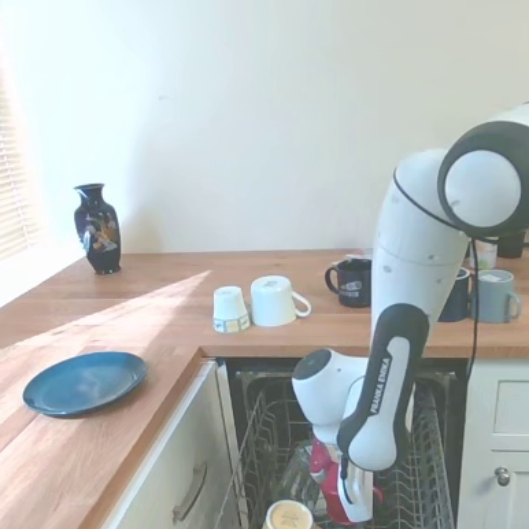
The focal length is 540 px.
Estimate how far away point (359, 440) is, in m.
0.721
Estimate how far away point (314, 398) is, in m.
0.804
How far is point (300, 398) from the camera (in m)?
0.817
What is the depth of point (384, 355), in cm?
66.9
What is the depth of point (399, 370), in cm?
67.4
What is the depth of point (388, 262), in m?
0.661
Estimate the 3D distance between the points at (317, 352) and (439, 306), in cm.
23.3
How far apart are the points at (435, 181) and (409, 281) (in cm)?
12.1
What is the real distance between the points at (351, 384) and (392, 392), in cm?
13.1
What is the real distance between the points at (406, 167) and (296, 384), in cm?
35.5
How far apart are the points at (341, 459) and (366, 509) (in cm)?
8.3
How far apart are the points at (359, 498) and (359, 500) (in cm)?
0.5
